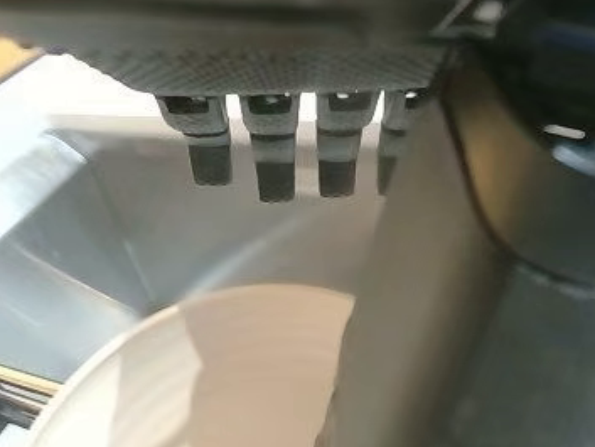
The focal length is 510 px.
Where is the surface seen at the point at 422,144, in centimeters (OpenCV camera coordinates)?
(1.4, -0.9, 5.9)

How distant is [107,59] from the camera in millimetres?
72

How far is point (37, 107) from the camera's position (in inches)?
16.96

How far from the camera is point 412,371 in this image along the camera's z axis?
60mm

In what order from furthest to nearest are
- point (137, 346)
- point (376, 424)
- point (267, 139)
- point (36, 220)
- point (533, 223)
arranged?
point (36, 220)
point (137, 346)
point (267, 139)
point (376, 424)
point (533, 223)

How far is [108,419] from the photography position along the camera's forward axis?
0.647ft

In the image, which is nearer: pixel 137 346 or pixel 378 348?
pixel 378 348

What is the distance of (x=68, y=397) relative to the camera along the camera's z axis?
0.624 feet

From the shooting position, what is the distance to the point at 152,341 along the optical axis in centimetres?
19.8

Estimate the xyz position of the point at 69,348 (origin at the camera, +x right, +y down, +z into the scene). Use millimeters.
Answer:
(-187, 104, 434)

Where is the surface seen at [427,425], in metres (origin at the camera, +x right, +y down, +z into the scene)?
(0.015, 0.024, 0.061)

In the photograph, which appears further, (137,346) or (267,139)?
(137,346)

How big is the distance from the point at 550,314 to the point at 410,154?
24mm

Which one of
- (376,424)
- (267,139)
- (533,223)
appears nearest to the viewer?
(533,223)

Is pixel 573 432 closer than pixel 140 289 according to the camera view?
Yes

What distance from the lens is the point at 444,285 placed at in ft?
0.175

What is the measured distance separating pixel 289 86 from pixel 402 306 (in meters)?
0.038

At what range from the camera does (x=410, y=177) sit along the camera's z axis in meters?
0.061

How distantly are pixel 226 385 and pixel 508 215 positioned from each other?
17.7 centimetres

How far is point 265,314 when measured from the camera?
19.7 cm

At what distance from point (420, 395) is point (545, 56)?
3.9cm

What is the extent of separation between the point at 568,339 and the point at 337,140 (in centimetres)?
9.0

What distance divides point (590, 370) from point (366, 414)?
0.103 feet
